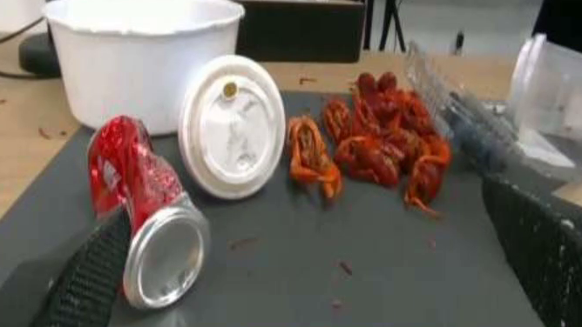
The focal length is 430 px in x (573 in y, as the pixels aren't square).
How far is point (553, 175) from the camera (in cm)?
42.6
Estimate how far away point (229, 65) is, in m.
0.343
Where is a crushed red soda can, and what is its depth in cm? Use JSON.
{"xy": [130, 178], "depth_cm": 29.8}
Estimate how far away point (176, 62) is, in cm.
42.5
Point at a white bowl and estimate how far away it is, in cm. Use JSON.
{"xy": [130, 48], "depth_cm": 40.5}
